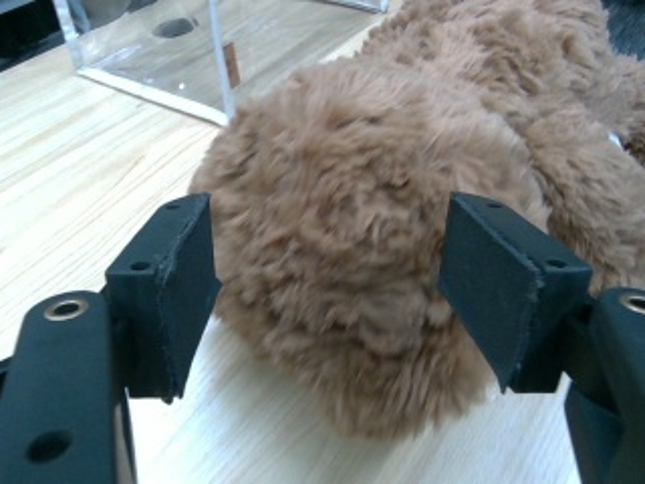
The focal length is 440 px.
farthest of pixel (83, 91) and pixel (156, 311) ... Pixel (83, 91)
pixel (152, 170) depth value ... 0.316 m
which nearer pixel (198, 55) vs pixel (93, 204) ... Pixel (93, 204)
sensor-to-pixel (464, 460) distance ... 0.181 m
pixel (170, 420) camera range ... 0.195 m
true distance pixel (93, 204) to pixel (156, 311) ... 0.256 m
